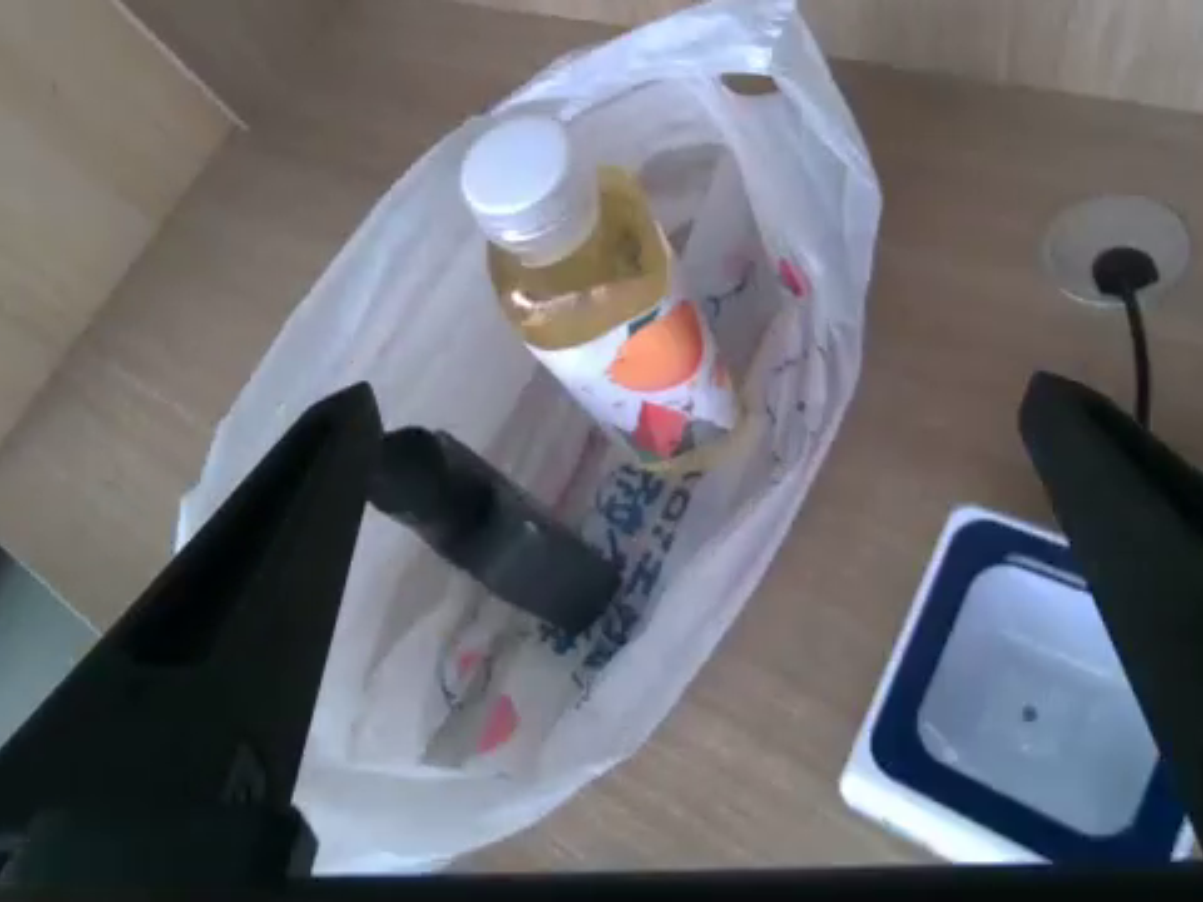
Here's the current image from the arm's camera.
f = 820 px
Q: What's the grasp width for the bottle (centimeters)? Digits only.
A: 5.9
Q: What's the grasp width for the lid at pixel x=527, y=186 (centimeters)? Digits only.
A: 3.5
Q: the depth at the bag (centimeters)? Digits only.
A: 36.6
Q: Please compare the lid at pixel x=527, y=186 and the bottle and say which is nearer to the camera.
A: lid
